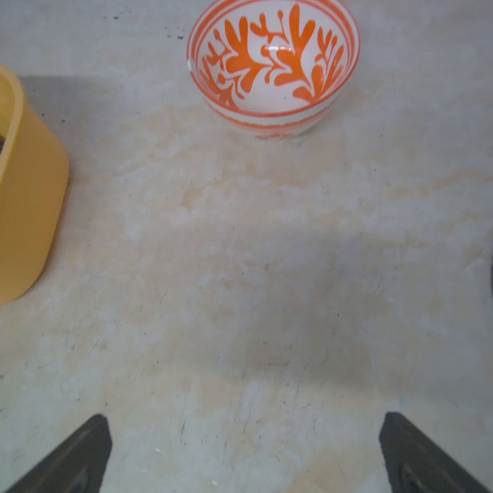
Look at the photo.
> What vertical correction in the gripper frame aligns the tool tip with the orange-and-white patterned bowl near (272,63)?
12.0 cm up
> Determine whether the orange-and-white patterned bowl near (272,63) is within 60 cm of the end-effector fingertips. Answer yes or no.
yes
